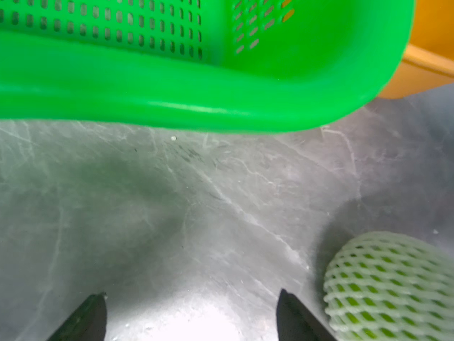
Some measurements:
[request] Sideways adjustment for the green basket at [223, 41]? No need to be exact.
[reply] right by 2 centimetres
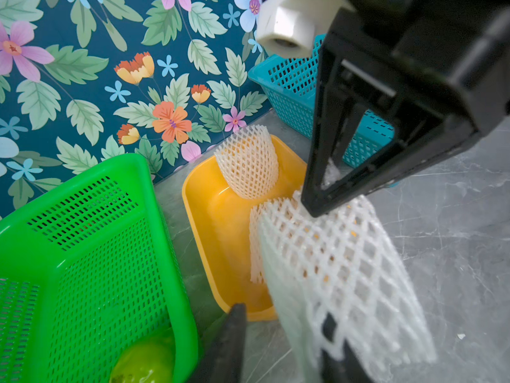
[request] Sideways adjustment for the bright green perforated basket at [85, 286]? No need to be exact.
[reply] left by 30 centimetres
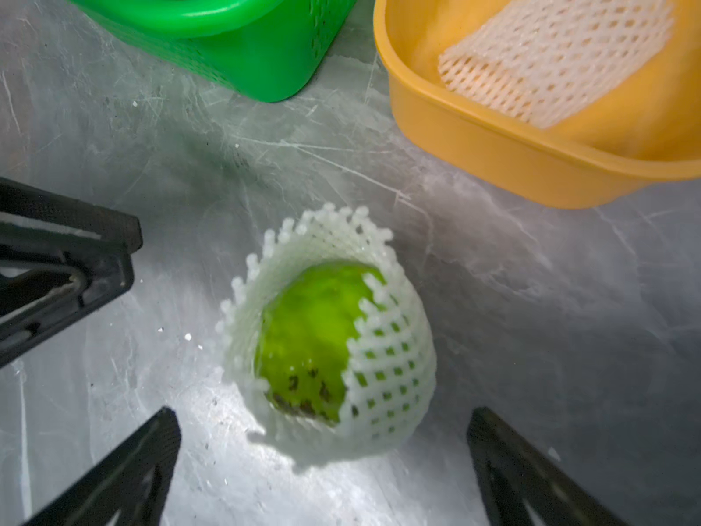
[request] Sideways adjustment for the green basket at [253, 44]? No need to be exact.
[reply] left by 3 centimetres
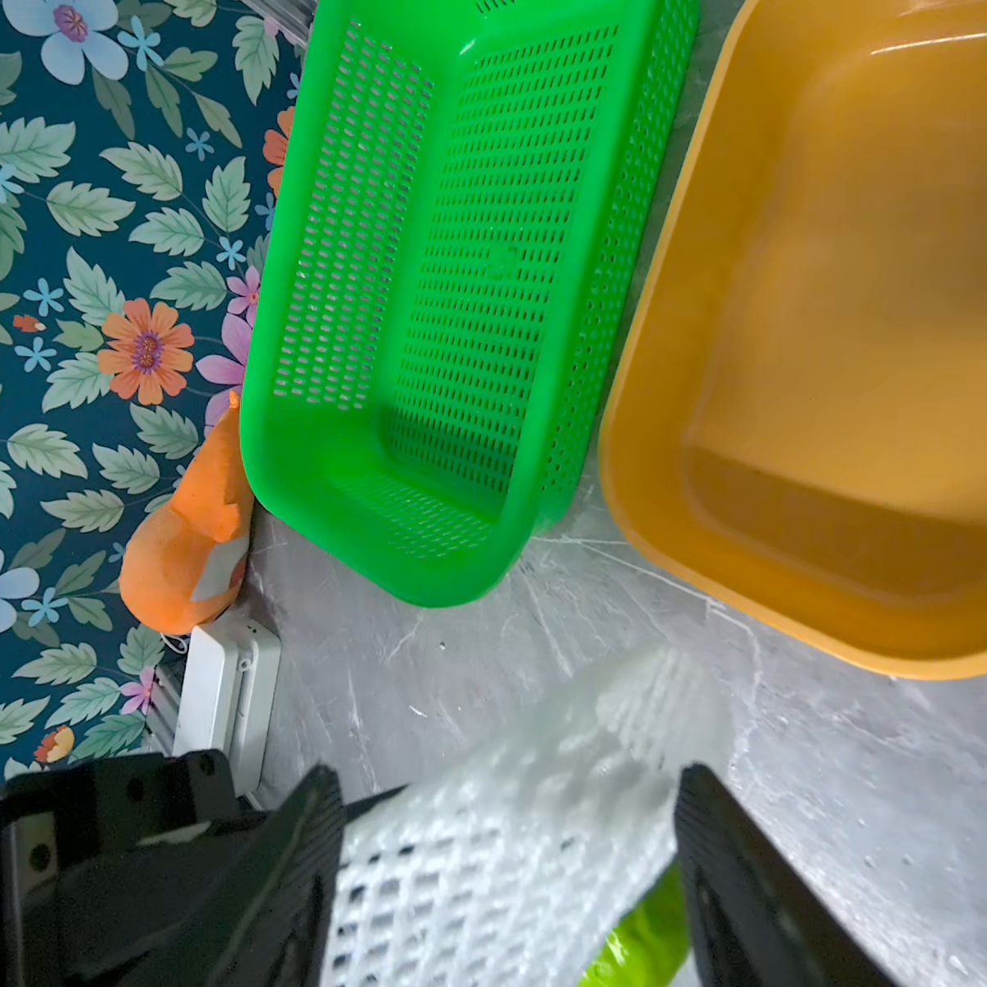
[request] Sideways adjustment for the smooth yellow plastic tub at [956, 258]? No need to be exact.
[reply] right by 19 centimetres
